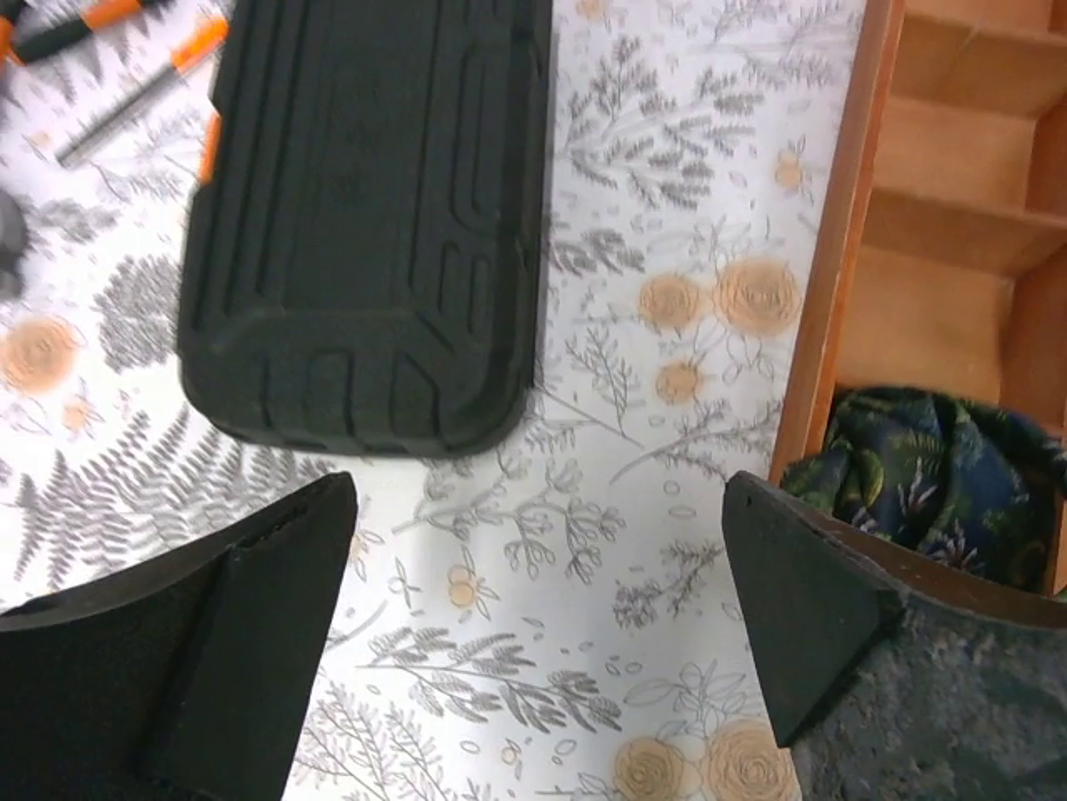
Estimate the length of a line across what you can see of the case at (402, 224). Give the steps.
True size ≈ 14.1 cm
Opposite edges: (190, 215), (538, 231)
Apparent size = √((538 − 190)² + (231 − 215)²) = 348 px
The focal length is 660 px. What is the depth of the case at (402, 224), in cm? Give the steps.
Distance from the camera = focal length × true size ÷ apparent size = 660 × 14.1 ÷ 348 = 26.7 cm
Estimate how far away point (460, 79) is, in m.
0.265
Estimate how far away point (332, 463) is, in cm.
30.1
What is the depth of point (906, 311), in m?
0.293
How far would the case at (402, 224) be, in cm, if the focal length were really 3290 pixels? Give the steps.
Distance from the camera = focal length × true size ÷ apparent size = 3290 × 14.1 ÷ 348 = 133.3 cm
